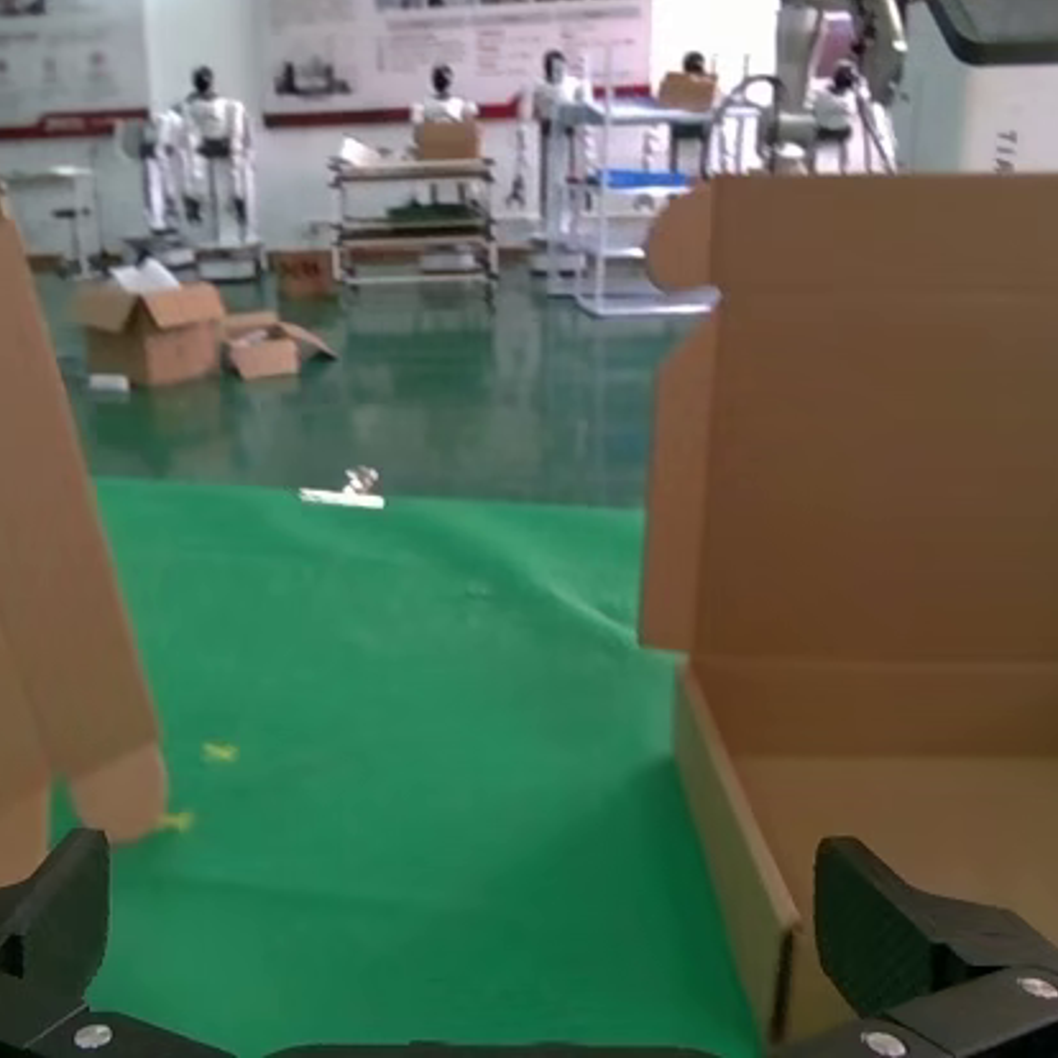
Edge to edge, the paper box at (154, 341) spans 0.8ft.
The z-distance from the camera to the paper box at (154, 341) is 8.8ft.
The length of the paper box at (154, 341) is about 1.2ft.
